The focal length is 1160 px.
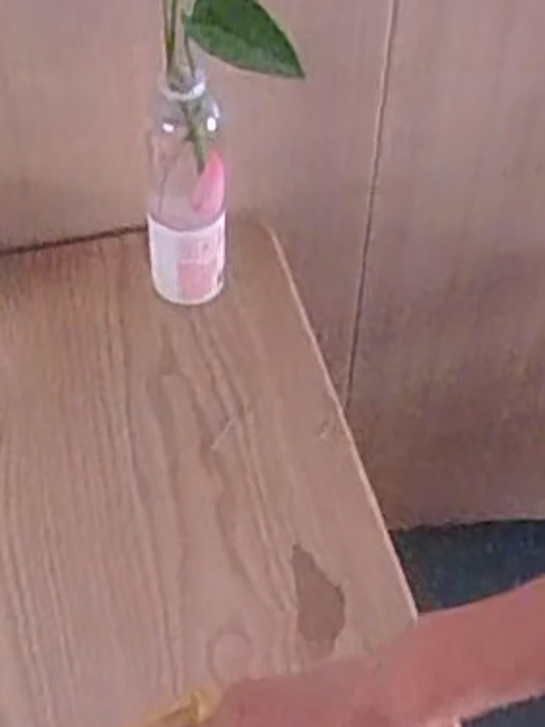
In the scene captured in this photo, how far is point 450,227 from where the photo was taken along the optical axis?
1014 millimetres

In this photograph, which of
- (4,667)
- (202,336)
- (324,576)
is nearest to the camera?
(4,667)

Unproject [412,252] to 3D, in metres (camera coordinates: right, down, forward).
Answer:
(0.119, -0.094, 1.024)

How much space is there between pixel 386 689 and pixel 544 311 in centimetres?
66.7

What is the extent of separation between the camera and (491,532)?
3.498ft

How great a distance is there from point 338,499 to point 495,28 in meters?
0.357

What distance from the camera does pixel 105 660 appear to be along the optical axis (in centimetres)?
72.5

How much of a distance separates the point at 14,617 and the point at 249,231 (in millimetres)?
386

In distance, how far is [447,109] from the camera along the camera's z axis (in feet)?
3.023

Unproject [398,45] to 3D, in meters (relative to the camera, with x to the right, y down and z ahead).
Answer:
(0.089, -0.228, 0.864)

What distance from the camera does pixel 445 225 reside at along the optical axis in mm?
1012

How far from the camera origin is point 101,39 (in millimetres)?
806

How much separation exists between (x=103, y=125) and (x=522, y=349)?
1.573 ft

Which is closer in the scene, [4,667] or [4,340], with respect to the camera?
[4,667]

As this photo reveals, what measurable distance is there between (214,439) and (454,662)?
1.251ft

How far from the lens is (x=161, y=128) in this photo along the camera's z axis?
0.777 meters

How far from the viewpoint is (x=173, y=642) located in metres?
0.739

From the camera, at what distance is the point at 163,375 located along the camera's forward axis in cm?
87.2

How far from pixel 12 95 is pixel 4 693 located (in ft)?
1.380

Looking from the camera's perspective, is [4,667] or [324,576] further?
[324,576]

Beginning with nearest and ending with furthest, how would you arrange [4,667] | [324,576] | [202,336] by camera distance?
[4,667] < [324,576] < [202,336]

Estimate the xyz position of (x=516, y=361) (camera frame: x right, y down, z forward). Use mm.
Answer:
(232, 0, 1138)
